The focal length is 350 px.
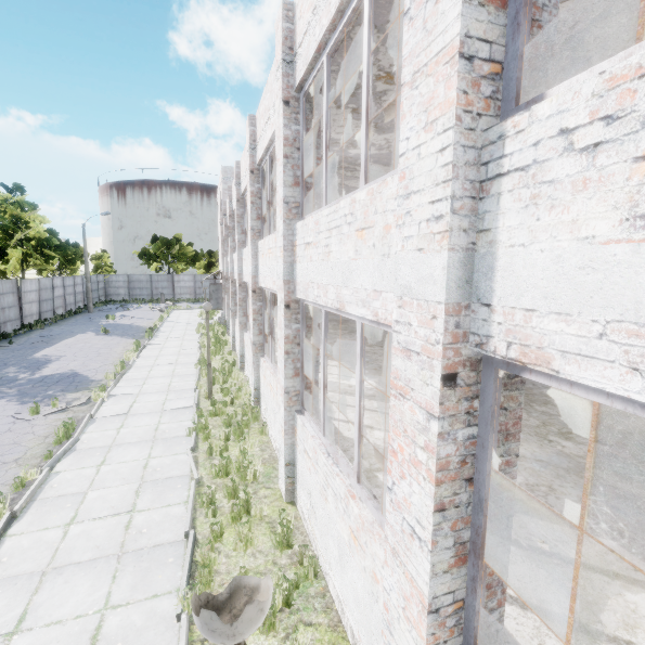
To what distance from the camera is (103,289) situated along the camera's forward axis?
46.6 m

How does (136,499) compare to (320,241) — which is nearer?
(320,241)

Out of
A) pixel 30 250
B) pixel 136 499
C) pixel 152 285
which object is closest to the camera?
pixel 136 499

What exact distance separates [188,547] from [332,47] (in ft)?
25.2

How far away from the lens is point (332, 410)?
850cm

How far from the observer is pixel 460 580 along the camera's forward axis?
8.10 ft

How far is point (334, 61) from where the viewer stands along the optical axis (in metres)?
5.49

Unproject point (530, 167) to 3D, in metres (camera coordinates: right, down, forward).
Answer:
(1.04, -0.78, 1.73)

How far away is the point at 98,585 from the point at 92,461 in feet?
13.0

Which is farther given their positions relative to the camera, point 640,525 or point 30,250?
point 30,250

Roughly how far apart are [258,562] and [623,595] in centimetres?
467

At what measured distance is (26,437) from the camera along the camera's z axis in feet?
31.1

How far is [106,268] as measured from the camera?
4765 cm

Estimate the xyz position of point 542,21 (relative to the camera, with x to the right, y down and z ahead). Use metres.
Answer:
(1.30, -1.79, 2.03)

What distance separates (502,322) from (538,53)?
1.63 m

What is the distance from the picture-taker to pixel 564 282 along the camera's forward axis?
1.60m

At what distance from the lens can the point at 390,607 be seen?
2.91 metres

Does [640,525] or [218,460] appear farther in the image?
[218,460]

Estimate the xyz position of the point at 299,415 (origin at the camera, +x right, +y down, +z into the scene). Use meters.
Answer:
(-0.42, 1.73, 6.48)

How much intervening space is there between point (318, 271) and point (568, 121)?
3662 millimetres

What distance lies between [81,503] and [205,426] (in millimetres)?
3380

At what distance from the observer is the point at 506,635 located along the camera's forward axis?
3321 mm

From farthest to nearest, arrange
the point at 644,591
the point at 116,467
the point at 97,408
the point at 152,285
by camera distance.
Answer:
the point at 152,285 > the point at 97,408 > the point at 116,467 > the point at 644,591
